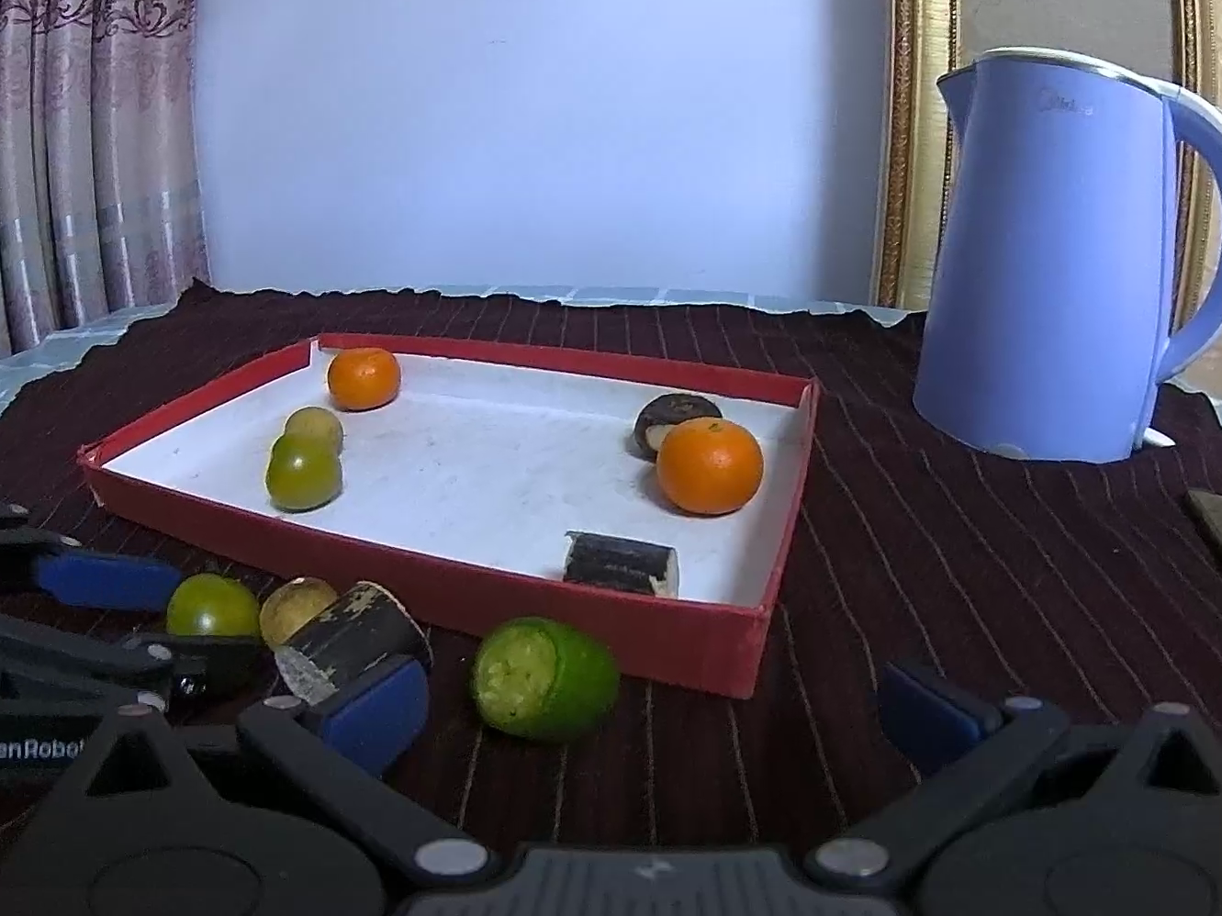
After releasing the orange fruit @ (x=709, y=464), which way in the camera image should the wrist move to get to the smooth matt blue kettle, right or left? right
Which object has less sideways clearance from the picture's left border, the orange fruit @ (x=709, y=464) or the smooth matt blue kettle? the orange fruit
